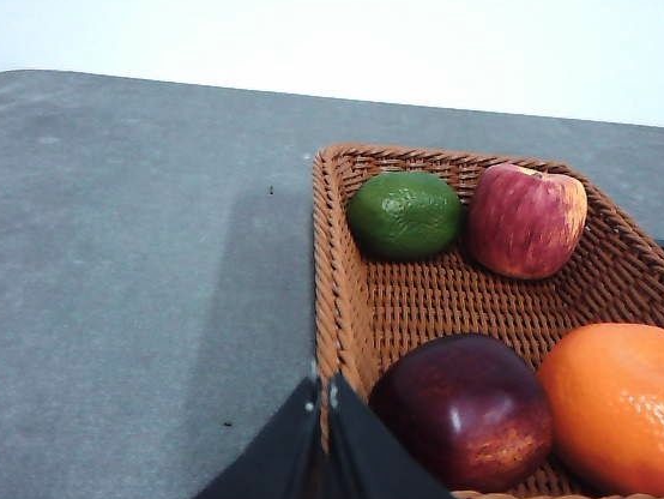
1. Is the sign of range_to(the apple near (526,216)) minus range_to(the orange near (617,380)) positive or negative?
Positive
2. Which side should I shove the apple from, left or right, so it slides out of the frame across the more distant side edge?
Right
3. If the camera faces along -z, as in OpenGL, which would have the smaller z coordinate, the apple or the orange near (617,380)?
The apple
4. To tow the orange near (617,380) closer to the centre of the photo, which side of it should the rope be tied to, left or right?
Left
